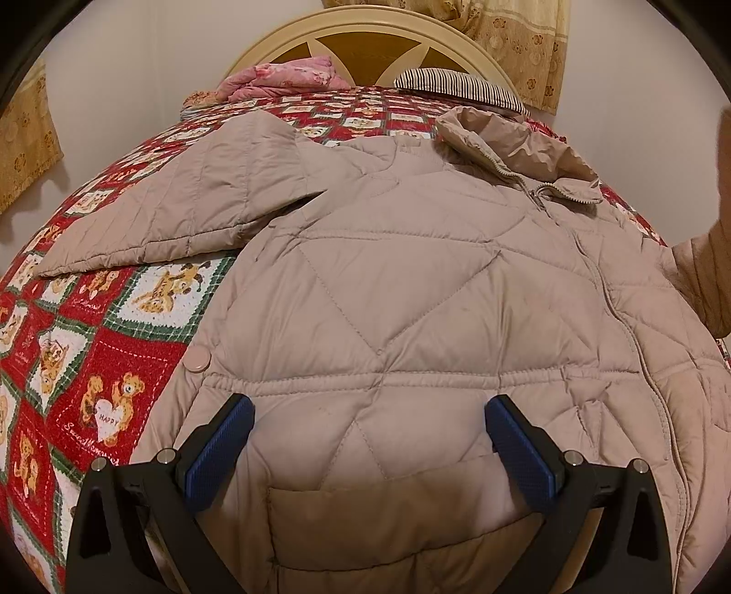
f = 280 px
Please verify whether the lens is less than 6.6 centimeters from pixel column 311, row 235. no
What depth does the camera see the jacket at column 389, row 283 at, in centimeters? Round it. 12
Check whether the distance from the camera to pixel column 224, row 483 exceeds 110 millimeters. no
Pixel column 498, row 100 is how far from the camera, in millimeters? 855
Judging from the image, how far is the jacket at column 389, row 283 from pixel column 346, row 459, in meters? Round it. 0.07
